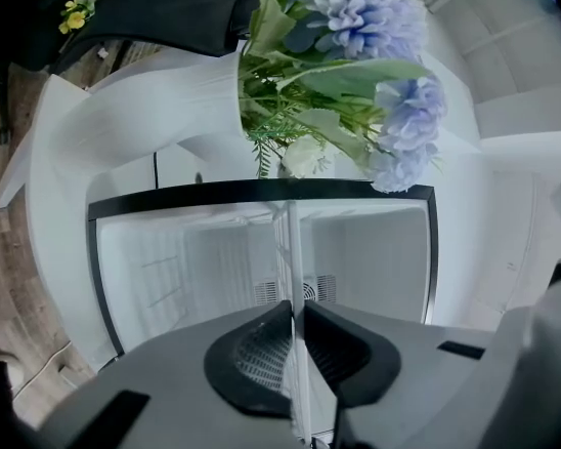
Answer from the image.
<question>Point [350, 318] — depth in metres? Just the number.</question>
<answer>0.07</answer>
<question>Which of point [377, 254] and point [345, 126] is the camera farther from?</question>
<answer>point [377, 254]</answer>
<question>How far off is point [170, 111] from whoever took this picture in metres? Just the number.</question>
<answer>0.09</answer>
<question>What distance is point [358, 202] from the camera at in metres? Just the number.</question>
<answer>0.14</answer>
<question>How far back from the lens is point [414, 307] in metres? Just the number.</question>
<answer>0.15</answer>
